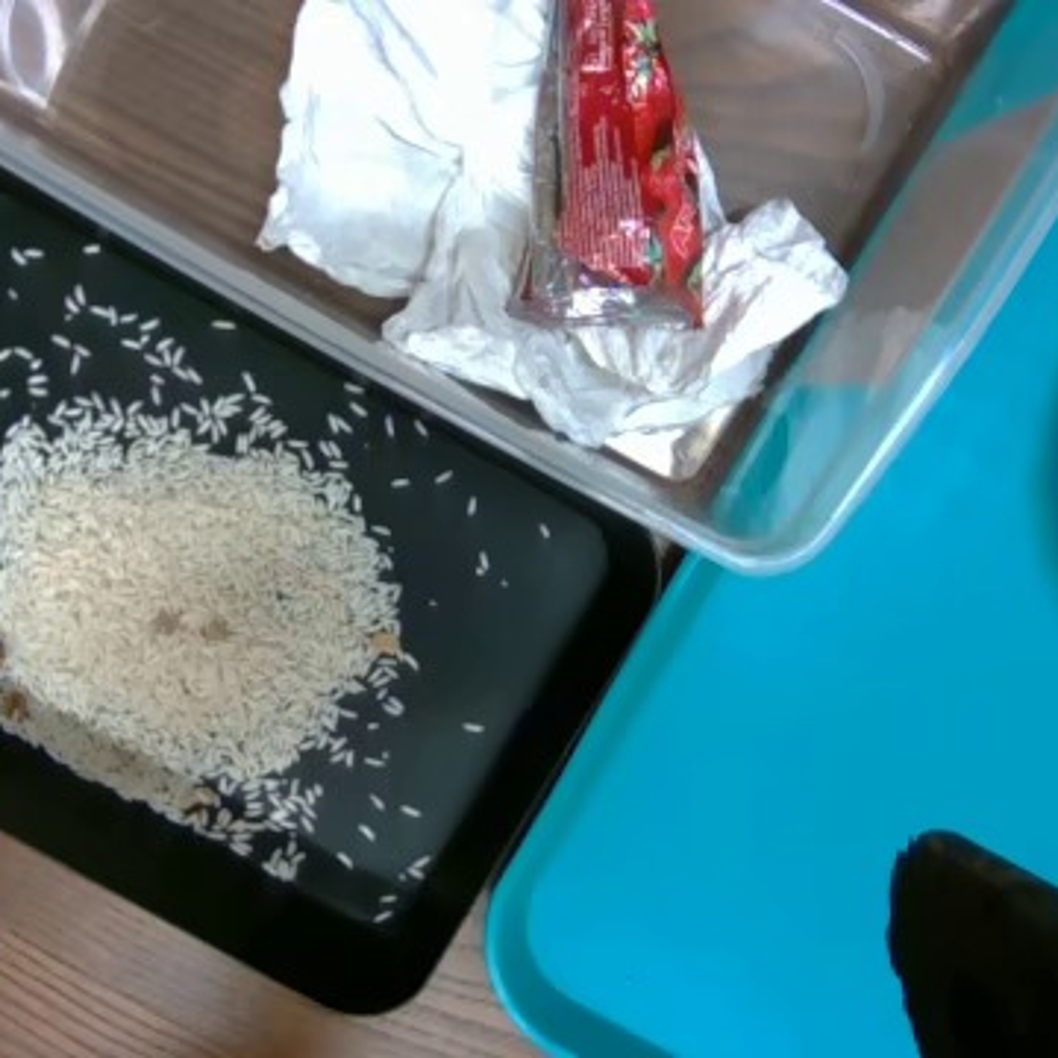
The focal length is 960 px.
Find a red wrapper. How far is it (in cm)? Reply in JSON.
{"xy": [618, 233], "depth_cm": 25.7}
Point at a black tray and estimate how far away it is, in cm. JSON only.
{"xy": [357, 965], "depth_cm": 32.8}
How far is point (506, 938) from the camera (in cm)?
32.7
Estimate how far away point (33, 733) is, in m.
0.34
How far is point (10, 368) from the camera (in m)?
0.32
